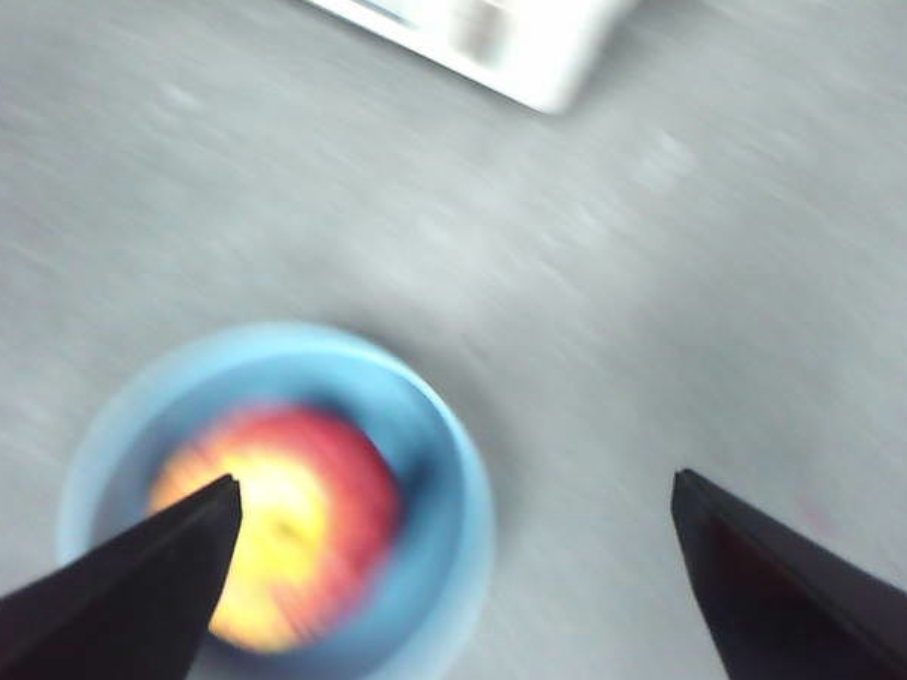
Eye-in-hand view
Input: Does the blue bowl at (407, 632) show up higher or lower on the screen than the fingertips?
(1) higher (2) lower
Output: (2) lower
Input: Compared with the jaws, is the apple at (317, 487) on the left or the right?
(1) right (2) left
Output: (2) left
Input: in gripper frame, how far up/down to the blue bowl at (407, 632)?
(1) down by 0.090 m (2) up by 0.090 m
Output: (1) down by 0.090 m
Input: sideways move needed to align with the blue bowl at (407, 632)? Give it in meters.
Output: left by 0.016 m
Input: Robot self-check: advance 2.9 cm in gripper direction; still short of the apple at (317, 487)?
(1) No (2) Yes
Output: (2) Yes
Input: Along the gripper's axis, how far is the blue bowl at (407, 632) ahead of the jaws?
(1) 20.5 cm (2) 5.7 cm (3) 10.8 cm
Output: (2) 5.7 cm
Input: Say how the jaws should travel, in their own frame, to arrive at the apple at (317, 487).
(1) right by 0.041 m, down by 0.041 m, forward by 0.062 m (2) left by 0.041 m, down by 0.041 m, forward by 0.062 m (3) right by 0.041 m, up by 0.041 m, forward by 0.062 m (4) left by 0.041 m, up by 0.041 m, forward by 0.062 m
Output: (2) left by 0.041 m, down by 0.041 m, forward by 0.062 m
